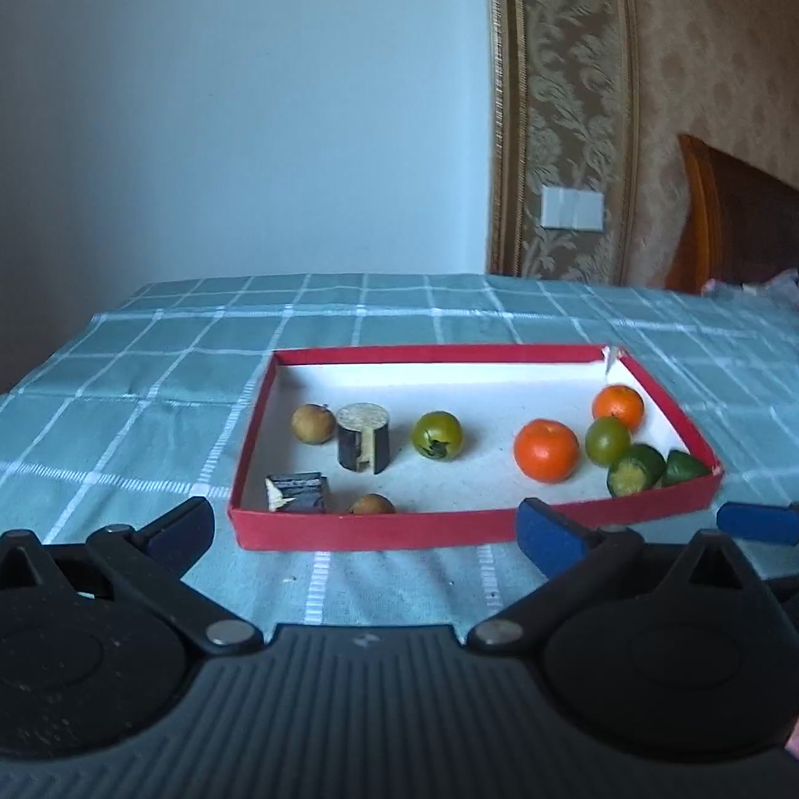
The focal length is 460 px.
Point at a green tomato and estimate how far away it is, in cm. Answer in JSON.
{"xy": [438, 436], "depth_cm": 29.1}
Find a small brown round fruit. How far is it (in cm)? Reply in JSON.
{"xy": [311, 423], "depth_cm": 31.4}
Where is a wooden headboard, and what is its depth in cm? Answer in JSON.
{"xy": [745, 247], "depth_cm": 97.6}
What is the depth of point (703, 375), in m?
0.417
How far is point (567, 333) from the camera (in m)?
0.509
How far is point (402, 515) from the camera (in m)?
0.223
